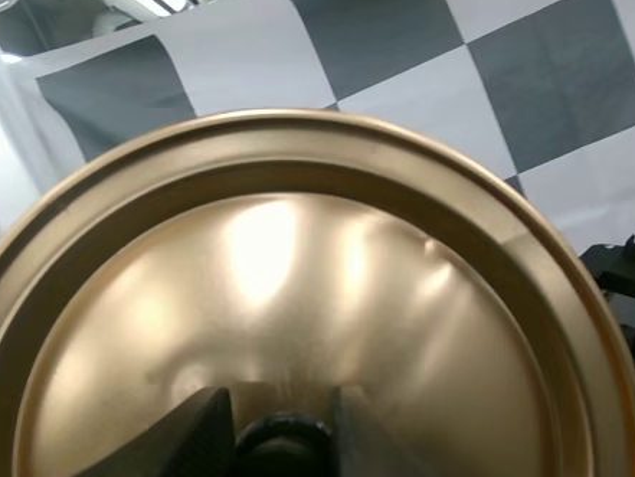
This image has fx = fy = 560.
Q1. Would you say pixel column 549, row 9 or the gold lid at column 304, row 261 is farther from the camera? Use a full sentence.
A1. Between the gold lid at column 304, row 261 and pixel column 549, row 9, the one that lies farther from the camera is pixel column 549, row 9.

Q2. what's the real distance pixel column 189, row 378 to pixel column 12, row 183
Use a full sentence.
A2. The actual distance between pixel column 189, row 378 and pixel column 12, row 183 is close to 471.3 cm.

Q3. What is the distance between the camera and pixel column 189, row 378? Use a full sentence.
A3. Along the camera's viewing axis, pixel column 189, row 378 is 14.3 cm out.

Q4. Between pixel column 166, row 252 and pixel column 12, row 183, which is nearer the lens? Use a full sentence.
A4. Of pixel column 12, row 183 and pixel column 166, row 252, the lower depth value goes to pixel column 166, row 252.

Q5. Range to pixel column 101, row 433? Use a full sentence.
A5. Relative to the camera, pixel column 101, row 433 sits at a depth of 14.2 cm.

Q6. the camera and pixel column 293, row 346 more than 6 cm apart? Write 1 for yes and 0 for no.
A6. 1

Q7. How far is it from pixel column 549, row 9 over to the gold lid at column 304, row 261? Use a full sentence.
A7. The straight-line distance between pixel column 549, row 9 and the gold lid at column 304, row 261 is 58.3 cm.

